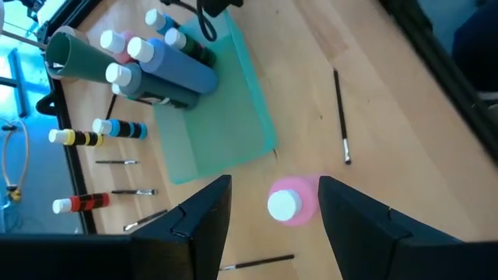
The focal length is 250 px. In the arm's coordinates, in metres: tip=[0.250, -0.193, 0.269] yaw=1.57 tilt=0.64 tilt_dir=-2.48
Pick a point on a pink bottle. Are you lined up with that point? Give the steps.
Pink bottle: pixel (292, 195)
Going straight down, the gripper lands at: (341, 181)
Gap right in the image ≈ -0.026 m
Gap up in the image ≈ -0.011 m
Image right, in the arm's axes = (cos(yaw), sin(yaw)) = (cos(1.57), sin(1.57)) = (0.001, 1.000)
Image up, in the arm's axes = (-sin(yaw), cos(yaw)) = (-1.000, 0.001)
Move = gap right * image right + gap up * image up = -0.026 * (0.001, 1.000) + (-0.011) * (-1.000, 0.001) = (0.011, -0.026) m
Target = tip + move = (0.250, -0.193) + (0.011, -0.026) = (0.261, -0.219) m
Distance to move = sqrt(0.011^2 + (-0.026)^2) = 0.028 m
Lined up (within 0.02 m)? 0.028 >= 0.02, so no
